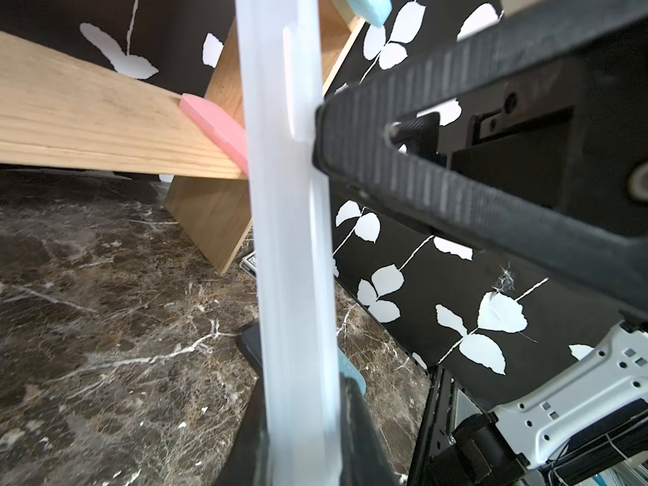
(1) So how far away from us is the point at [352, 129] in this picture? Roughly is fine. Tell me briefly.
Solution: The point at [352, 129] has a depth from the camera of 6 cm.
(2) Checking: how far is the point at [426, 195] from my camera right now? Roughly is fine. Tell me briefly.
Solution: The z-distance from the camera to the point at [426, 195] is 6 cm.
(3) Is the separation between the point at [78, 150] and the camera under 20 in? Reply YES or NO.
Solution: YES
